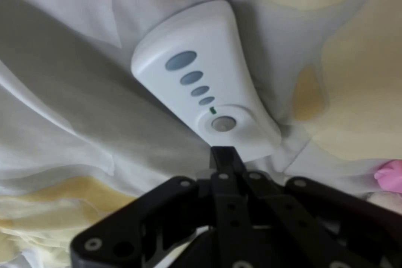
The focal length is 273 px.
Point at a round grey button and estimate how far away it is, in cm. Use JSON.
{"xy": [224, 124], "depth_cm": 17.3}
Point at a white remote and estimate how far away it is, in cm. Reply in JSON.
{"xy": [225, 74], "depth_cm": 14.5}
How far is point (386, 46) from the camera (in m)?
0.146
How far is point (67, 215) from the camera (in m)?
0.273
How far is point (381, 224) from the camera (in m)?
0.094
